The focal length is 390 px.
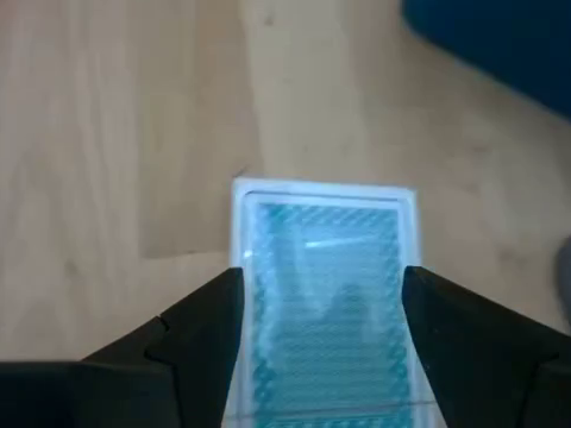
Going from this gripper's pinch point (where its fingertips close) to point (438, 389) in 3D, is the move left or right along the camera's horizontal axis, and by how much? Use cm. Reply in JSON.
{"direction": "right", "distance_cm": 2.4}

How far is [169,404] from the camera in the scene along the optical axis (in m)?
0.06

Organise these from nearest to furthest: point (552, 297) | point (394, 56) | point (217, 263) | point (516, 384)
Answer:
point (516, 384) < point (217, 263) < point (552, 297) < point (394, 56)

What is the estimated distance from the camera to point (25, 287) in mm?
125

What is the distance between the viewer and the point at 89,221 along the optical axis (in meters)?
0.14

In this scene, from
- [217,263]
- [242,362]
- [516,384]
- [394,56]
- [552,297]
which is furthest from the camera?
[394,56]

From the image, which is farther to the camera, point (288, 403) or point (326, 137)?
point (326, 137)

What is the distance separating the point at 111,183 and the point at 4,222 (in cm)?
3.7

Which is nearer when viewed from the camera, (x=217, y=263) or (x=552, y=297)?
(x=217, y=263)

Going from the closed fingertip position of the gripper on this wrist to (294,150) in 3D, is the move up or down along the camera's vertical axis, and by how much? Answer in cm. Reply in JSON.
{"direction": "up", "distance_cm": 4.5}

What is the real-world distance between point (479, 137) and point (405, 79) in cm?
4.4

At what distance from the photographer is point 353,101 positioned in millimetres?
169

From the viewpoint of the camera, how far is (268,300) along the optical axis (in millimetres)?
123

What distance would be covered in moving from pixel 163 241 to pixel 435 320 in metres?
0.09

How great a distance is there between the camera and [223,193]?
0.481ft

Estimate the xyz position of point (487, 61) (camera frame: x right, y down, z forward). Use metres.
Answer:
(0.094, -0.072, 0.180)

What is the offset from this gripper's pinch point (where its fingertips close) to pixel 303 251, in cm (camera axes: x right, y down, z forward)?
(-0.4, -0.7, 1.9)

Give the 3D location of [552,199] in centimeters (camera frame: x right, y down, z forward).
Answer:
(12.2, -0.7, 17.4)

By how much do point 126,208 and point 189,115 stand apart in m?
0.04

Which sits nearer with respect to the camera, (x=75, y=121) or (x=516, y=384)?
(x=516, y=384)

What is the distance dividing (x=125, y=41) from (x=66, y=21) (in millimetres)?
24

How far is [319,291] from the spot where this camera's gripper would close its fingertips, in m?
0.02

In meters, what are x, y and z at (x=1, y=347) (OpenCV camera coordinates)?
(-0.089, 0.042, 0.119)

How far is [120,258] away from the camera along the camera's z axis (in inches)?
5.25

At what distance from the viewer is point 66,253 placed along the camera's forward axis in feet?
0.43

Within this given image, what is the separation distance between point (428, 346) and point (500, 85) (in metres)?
0.15

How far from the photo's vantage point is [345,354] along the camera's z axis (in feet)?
0.41
